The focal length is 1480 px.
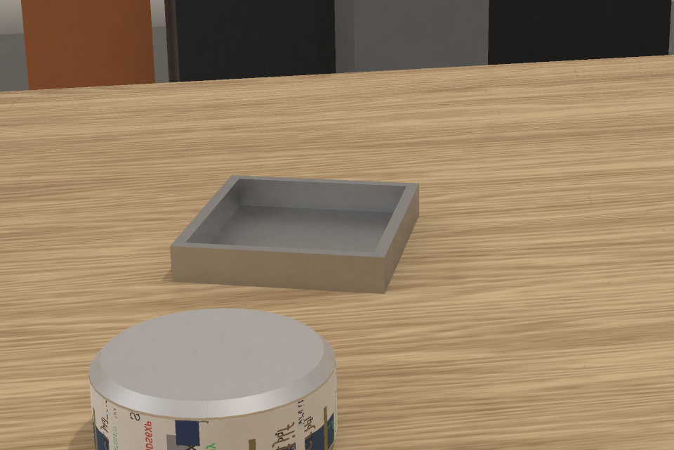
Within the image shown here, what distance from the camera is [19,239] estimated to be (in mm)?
726

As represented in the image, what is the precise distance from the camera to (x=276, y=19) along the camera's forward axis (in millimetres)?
2532

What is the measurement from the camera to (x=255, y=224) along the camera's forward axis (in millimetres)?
731

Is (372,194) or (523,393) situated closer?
(523,393)

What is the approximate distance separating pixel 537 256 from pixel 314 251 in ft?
0.36

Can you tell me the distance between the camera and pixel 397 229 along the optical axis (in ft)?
2.23

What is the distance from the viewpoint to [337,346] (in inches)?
23.56

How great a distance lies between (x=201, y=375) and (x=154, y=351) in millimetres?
27

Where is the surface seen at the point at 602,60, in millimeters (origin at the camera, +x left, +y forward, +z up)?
(-189, 1056, 117)

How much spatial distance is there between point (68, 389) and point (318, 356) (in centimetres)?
11.5

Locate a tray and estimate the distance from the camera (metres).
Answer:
(302,226), 0.726 metres

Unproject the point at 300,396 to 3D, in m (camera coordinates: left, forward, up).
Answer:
(0.012, 0.486, -0.056)

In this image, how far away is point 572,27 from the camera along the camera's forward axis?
12.391 feet

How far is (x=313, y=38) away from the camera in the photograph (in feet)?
8.38

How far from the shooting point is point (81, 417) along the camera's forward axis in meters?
0.54

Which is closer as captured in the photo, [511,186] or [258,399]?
[258,399]

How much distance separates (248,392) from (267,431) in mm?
14
